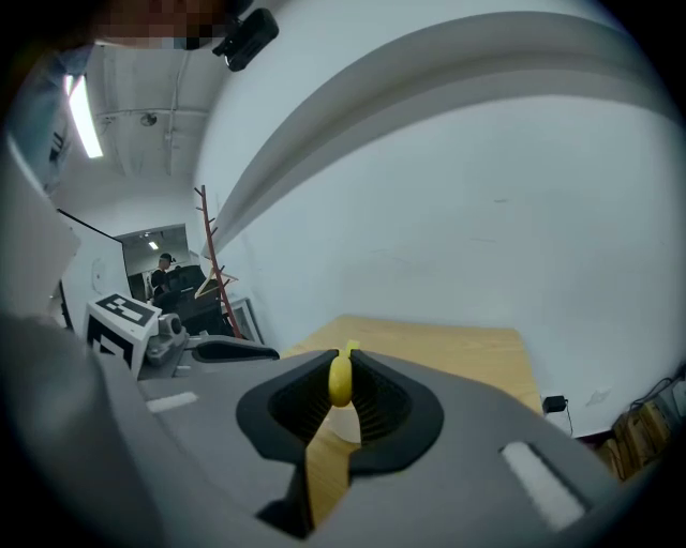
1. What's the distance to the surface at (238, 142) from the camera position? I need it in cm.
63.0 cm
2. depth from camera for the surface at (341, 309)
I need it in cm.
67.6 cm
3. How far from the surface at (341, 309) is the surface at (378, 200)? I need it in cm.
45.0 cm
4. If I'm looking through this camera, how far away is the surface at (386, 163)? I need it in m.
0.417 m
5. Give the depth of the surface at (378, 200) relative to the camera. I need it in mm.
465 mm
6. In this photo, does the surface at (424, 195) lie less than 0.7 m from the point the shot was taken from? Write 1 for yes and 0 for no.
1
